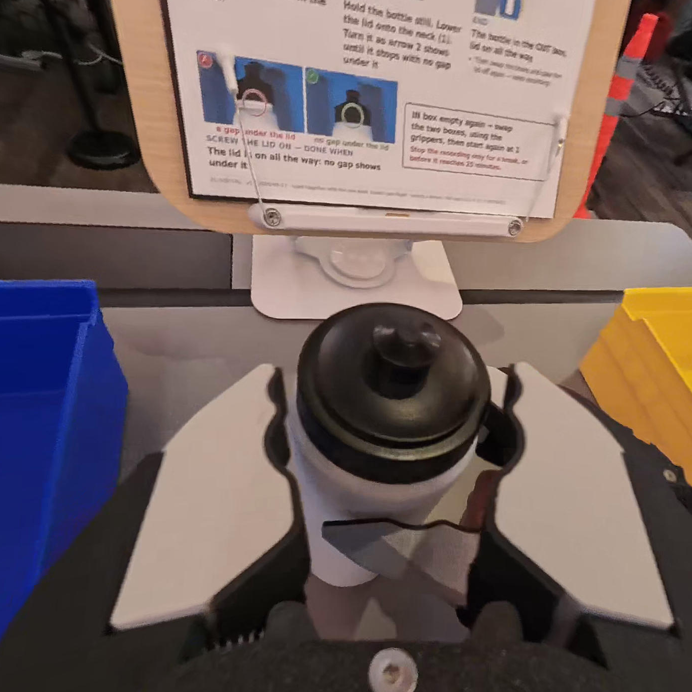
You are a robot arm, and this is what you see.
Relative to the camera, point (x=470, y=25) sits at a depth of 29.5 centimetres.
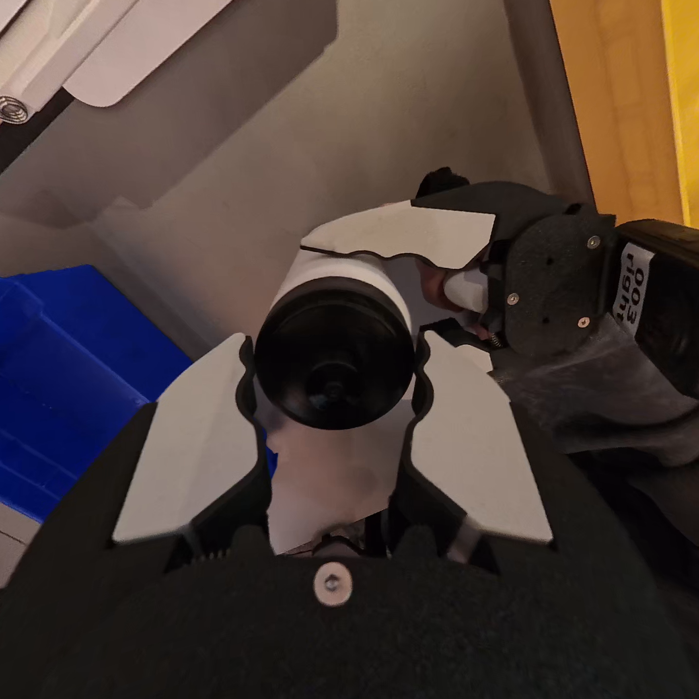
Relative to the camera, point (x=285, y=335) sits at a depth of 12.0 centimetres.
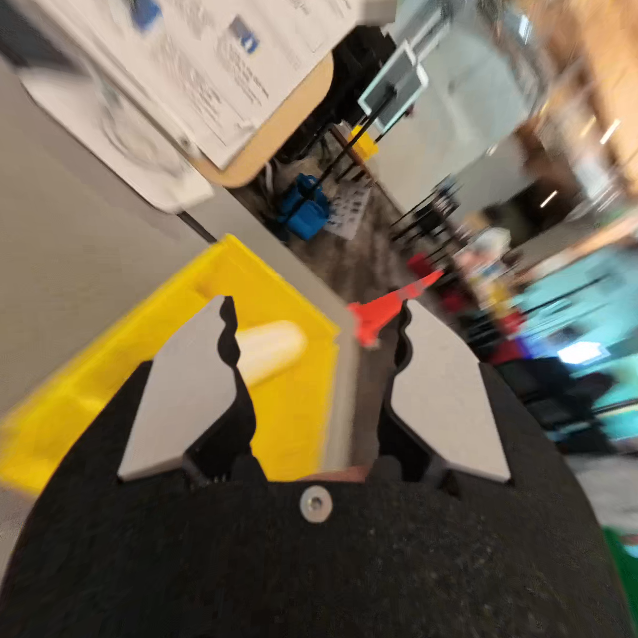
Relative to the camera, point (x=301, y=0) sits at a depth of 32.9 centimetres.
